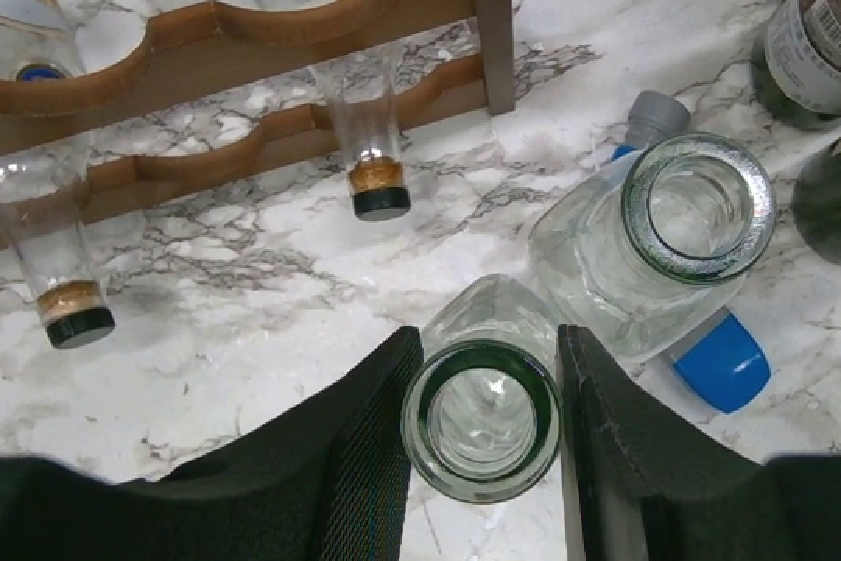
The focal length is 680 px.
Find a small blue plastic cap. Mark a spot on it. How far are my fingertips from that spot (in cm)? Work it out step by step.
Where the fingertips would meet: at (488, 341), depth ≈ 14.9 cm
Small blue plastic cap: at (721, 365), depth ≈ 35.4 cm
Forward = object depth - fingertip depth = 35.4 - 14.9 = 20.5 cm
Right of the fingertips ≈ 11.2 cm
Down from the fingertips ≈ 3.9 cm
Total distance = √(forward² + right² + down²) = √(20.5² + 11.2² + 3.9²) = 23.7 cm
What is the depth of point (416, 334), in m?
0.139
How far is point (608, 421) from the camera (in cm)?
9.2
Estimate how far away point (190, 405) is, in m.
0.374
